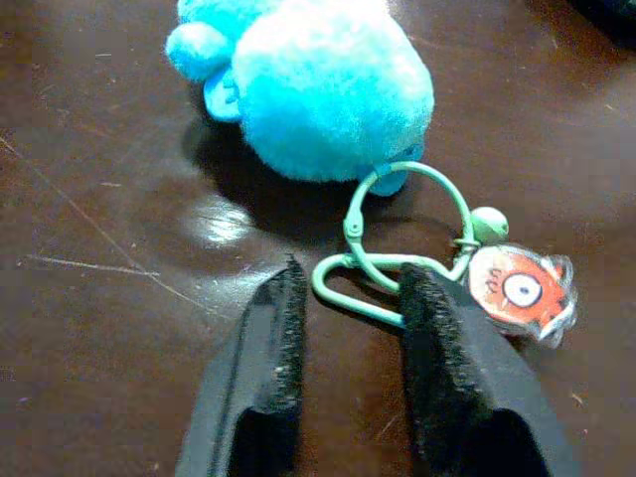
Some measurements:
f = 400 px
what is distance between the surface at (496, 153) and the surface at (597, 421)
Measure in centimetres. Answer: Straight line: 9.4 centimetres.
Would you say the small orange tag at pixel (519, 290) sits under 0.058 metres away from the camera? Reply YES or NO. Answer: NO
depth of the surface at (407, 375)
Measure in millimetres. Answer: Roughly 104 millimetres from the viewpoint.
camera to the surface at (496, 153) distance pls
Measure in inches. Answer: About 6.1 inches.
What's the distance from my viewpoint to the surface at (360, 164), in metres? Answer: Looks like 0.121 metres.
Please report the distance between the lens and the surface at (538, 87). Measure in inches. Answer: Depth: 7.1 inches.
